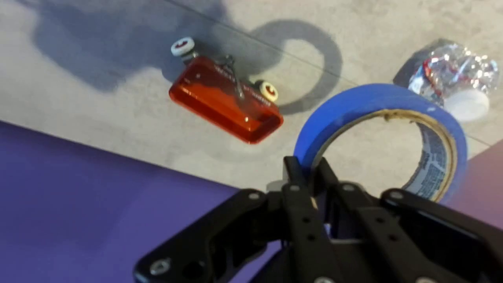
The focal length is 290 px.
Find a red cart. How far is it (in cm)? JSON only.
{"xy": [224, 104], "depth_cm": 26.7}
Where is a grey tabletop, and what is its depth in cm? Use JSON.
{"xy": [134, 122], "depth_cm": 33.0}
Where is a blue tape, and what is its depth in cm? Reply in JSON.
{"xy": [365, 96], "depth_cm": 14.3}
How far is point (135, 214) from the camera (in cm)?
36.1
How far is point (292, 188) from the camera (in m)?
0.13
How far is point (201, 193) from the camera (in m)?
0.41
